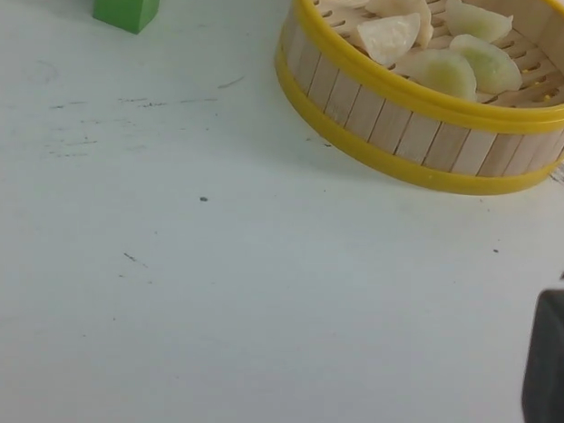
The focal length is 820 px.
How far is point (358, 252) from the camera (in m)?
0.46
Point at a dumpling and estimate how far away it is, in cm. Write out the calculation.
Location: (497, 73)
Edge pixels: (467, 34), (506, 90)
Span in pixels = sqrt((506 - 467)**2 + (90 - 34)**2) = 68 px
Actual span ~ 4.9 cm
Distance from the camera = focal length * actual span / span in pixels = 820 * 4.9 / 68 = 59.1 cm
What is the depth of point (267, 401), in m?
0.37
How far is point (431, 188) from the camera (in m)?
0.52
